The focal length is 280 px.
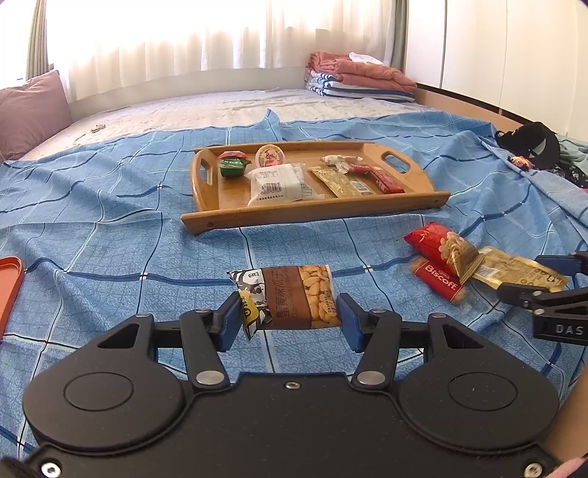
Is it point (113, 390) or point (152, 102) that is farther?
point (152, 102)

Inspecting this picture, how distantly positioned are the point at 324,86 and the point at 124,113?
105.2 cm

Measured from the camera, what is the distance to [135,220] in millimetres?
300

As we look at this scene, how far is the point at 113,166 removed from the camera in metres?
0.442

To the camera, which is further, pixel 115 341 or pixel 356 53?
pixel 356 53

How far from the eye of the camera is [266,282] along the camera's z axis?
0.148 metres

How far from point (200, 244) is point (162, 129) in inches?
24.95

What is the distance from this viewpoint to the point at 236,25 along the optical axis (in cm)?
123.2

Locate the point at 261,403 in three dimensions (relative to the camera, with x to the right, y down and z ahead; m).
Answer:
(-0.007, 0.038, 0.052)

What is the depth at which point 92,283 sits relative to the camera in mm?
217

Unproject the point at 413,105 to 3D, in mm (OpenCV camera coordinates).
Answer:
(664, -689, 1289)

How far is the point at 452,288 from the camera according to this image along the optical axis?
0.222 m

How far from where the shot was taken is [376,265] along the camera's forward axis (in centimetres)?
26.6

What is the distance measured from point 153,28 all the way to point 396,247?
1675 mm

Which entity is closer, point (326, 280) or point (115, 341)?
point (115, 341)

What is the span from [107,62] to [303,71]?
48.18 inches

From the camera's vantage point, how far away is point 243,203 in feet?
1.137
